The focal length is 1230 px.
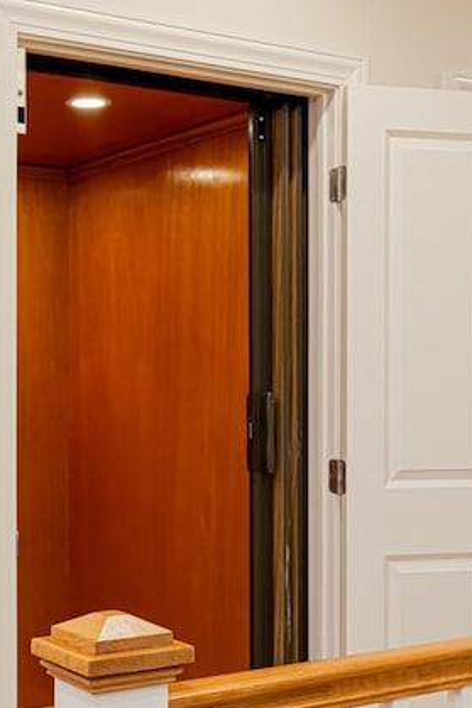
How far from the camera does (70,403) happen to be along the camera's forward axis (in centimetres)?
467

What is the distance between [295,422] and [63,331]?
169 centimetres

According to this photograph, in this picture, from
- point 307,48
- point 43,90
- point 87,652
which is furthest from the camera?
point 43,90

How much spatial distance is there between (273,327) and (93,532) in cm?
158

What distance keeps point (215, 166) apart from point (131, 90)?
41 centimetres

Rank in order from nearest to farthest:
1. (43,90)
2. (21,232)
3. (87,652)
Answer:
(87,652) → (43,90) → (21,232)

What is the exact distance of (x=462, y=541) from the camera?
121 inches

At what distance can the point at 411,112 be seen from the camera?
3062 mm

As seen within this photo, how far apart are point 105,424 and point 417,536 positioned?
1714 millimetres

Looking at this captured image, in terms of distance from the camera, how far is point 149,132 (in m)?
4.09

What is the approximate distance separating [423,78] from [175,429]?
55.7 inches

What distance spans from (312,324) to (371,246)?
259 mm

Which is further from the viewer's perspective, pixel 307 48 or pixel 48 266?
pixel 48 266

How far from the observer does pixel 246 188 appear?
3.73 meters

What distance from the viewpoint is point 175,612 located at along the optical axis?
4.00 metres

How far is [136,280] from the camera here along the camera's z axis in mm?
4288

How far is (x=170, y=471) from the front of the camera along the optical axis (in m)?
4.07

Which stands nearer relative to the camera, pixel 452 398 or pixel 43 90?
pixel 452 398

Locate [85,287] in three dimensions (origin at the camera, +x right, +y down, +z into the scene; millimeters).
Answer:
(-559, -244, 4595)

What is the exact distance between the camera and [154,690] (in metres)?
1.29

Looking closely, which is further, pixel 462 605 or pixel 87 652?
pixel 462 605

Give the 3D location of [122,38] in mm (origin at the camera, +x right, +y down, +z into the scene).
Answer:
(-249, -686, 2756)

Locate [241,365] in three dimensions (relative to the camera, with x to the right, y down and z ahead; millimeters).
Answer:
(15, 36, 3740)
